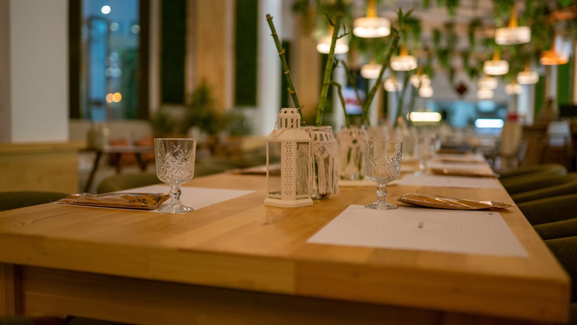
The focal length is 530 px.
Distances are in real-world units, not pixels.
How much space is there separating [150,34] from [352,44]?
13.5 feet

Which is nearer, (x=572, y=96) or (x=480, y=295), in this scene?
(x=480, y=295)

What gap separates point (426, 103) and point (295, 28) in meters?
12.6

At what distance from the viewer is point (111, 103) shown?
30.5 ft

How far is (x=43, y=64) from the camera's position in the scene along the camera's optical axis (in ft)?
13.1

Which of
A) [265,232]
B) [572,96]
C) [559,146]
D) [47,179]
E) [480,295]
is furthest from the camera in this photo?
[572,96]

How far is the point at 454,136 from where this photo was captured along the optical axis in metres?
11.9

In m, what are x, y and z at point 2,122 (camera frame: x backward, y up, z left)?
(-3.75, 0.28, 2.02)

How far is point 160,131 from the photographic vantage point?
9109 millimetres

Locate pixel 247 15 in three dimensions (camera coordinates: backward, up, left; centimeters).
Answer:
(-981, 271, 76)

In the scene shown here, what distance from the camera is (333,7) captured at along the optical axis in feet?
29.6

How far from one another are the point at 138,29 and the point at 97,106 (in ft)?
5.61

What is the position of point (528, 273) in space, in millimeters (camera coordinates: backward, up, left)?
(-711, -149, -321)

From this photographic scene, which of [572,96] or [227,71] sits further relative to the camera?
[572,96]

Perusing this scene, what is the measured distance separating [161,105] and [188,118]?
3.11ft

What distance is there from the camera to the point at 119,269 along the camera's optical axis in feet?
2.89

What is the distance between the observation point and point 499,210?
4.25 ft

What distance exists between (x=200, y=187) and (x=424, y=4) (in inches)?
294

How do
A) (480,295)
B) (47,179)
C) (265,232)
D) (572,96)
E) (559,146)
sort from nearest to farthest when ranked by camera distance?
(480,295), (265,232), (47,179), (559,146), (572,96)

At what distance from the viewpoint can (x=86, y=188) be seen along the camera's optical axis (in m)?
5.30

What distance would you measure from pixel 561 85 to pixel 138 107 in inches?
485

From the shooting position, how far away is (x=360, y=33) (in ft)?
22.3

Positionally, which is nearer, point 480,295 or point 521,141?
point 480,295
